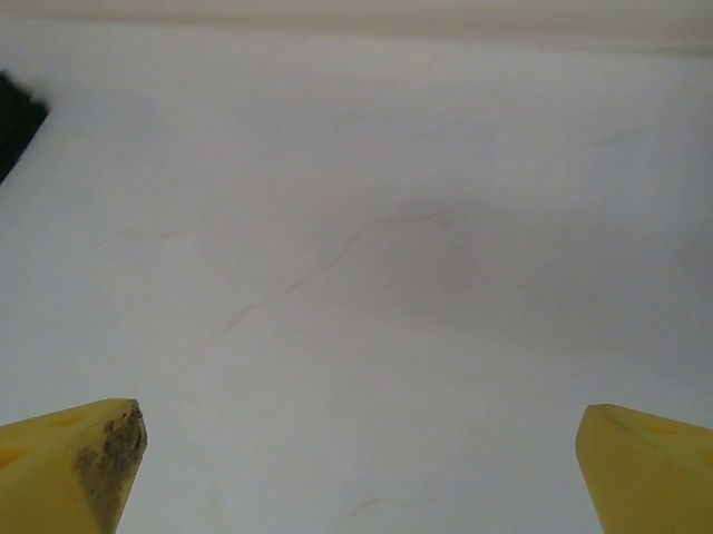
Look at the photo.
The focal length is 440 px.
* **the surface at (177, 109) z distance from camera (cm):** 47.0
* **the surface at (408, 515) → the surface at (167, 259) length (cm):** 27.7
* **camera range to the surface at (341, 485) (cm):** 27.9
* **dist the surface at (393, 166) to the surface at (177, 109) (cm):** 25.2
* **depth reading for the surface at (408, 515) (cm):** 26.6
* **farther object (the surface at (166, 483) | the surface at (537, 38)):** surface at (537, 38)
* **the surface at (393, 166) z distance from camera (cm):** 39.3
